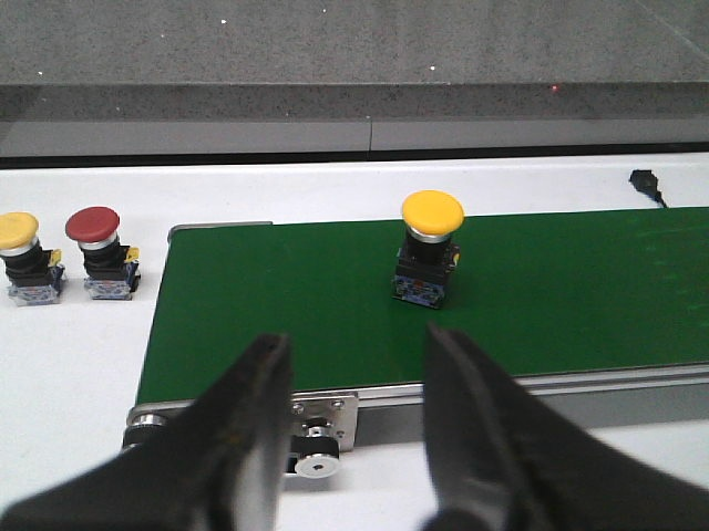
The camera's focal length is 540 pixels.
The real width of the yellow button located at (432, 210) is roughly 0.04m.
